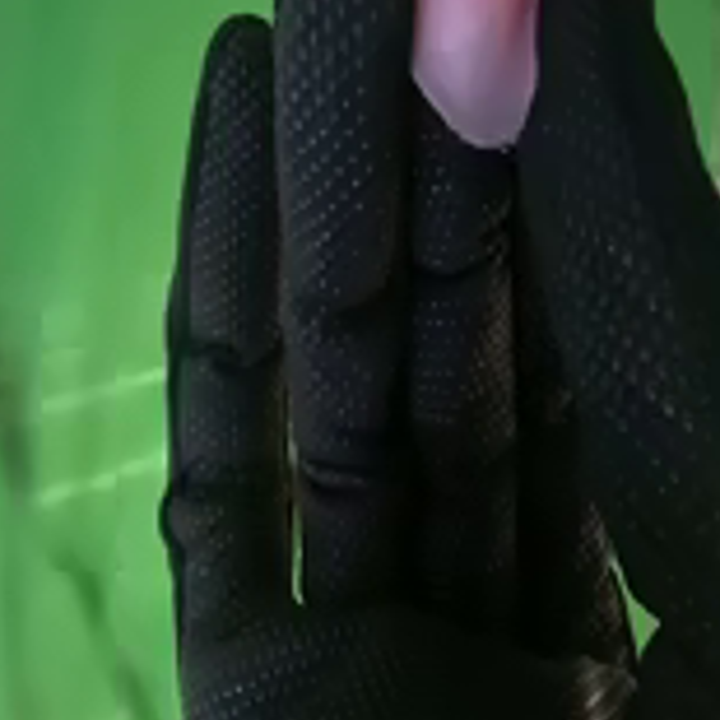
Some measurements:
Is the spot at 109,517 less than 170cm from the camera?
yep
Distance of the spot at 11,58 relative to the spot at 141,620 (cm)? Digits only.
70
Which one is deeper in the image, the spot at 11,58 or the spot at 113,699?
spot at 113,699
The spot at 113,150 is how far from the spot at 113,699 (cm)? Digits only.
69
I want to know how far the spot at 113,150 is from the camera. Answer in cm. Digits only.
113
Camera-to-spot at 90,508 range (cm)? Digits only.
120
